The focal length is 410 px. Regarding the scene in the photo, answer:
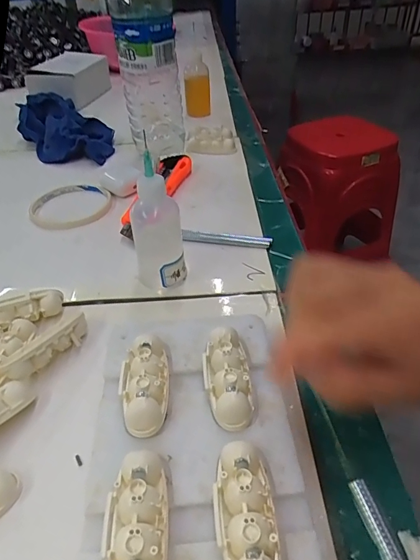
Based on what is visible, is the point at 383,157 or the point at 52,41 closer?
the point at 52,41

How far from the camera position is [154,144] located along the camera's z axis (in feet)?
1.712

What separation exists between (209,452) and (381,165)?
1148 mm

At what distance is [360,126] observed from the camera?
1.241m

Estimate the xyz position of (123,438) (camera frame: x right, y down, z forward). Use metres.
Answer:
(-0.044, 0.080, 0.208)

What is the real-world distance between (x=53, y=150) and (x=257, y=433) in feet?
1.462

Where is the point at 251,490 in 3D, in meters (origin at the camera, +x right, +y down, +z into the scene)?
(0.018, 0.090, 0.175)

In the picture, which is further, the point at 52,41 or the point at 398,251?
the point at 398,251

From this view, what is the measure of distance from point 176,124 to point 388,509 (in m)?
0.450

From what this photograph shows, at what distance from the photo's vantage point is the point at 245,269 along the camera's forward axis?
0.342m

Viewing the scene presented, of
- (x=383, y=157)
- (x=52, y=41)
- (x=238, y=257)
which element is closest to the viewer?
(x=238, y=257)

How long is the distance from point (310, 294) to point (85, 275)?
0.297m

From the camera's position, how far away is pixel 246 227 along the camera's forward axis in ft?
1.320

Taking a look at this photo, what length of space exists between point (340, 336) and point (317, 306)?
0.62 inches

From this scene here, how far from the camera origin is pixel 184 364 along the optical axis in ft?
0.801

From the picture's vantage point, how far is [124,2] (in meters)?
0.403

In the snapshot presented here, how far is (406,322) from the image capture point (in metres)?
0.172

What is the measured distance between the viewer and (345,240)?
1.744 m

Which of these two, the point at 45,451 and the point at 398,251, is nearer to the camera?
the point at 45,451

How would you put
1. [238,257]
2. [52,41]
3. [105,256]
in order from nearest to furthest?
[238,257] < [105,256] < [52,41]

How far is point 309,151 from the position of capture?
1.167 m

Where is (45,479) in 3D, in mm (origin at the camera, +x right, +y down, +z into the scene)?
(-87, 105, 217)

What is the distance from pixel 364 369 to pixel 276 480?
67 millimetres
